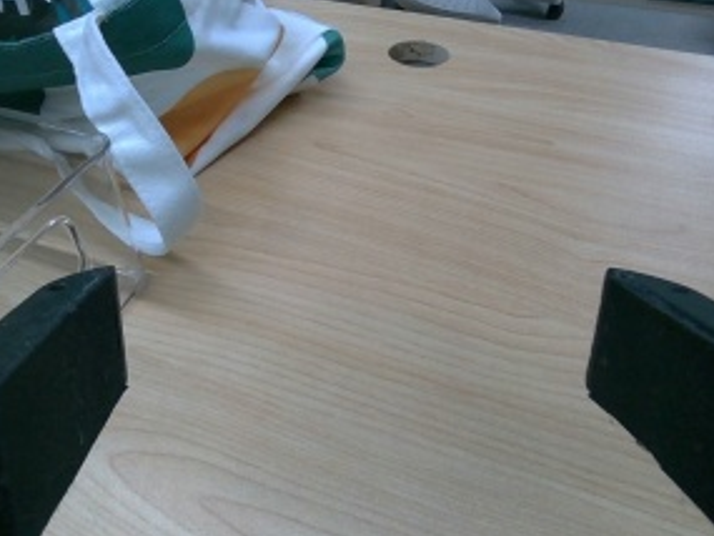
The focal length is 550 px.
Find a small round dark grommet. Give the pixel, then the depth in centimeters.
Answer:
(417, 53), 44.6 centimeters

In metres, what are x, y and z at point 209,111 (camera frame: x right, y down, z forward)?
(-0.086, -0.091, 0.309)

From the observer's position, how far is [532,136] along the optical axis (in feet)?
1.189

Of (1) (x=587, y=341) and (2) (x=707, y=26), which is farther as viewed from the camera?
(2) (x=707, y=26)

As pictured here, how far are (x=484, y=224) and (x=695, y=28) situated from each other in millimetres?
2029

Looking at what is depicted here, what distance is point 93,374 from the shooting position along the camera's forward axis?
0.082 m

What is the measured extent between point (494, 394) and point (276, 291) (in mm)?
105

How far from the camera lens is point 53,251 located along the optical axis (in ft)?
0.874

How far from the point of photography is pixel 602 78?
42.1 cm

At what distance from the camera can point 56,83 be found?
24.5cm

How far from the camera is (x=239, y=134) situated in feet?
1.101

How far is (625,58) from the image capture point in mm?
446

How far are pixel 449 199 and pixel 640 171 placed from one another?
12.0 cm

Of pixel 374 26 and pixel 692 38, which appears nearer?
pixel 374 26

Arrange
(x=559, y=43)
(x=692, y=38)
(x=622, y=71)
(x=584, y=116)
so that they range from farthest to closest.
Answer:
(x=692, y=38) → (x=559, y=43) → (x=622, y=71) → (x=584, y=116)

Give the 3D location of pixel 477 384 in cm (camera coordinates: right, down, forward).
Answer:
(4.8, 4.7, 22.7)

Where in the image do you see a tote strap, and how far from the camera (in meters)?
(134, 164), 0.210 meters

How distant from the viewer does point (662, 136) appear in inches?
14.48

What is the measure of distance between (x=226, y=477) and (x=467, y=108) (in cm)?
29.4
